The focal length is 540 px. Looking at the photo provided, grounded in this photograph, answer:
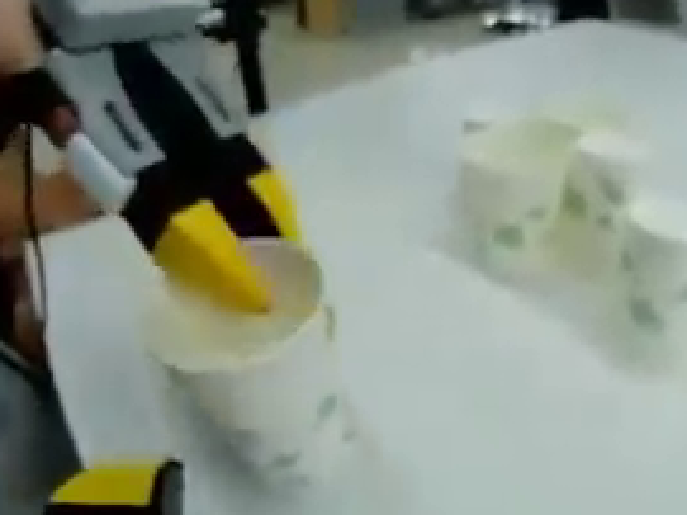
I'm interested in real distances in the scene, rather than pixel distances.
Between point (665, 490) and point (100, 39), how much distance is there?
11.95 inches

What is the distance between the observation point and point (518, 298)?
0.322m

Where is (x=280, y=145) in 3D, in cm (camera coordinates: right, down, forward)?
(-7.7, -12.7, 61.6)

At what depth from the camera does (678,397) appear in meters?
0.228

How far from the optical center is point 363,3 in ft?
16.078

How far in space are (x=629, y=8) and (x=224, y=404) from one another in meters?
2.126

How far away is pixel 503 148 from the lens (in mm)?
319

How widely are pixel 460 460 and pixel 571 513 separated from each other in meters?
0.058

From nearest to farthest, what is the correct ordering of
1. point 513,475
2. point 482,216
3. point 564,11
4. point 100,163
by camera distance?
point 100,163 → point 513,475 → point 482,216 → point 564,11

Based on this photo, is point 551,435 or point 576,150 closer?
point 551,435

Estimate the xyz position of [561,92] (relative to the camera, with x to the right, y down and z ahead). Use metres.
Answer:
(0.283, -0.221, 0.648)

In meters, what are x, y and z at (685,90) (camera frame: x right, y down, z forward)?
(0.470, -0.239, 0.618)

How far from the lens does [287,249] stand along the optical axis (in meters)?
0.210

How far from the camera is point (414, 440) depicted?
250 millimetres

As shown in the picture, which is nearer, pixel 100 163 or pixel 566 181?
pixel 100 163

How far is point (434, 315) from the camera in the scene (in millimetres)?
324

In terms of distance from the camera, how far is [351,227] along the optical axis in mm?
431

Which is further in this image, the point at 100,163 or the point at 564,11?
the point at 564,11

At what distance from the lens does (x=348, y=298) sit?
35.6 centimetres

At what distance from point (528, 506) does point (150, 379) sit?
0.763ft

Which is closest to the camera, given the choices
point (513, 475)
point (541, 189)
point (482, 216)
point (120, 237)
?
point (513, 475)

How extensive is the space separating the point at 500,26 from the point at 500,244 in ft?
16.063

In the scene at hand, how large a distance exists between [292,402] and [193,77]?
14.7cm
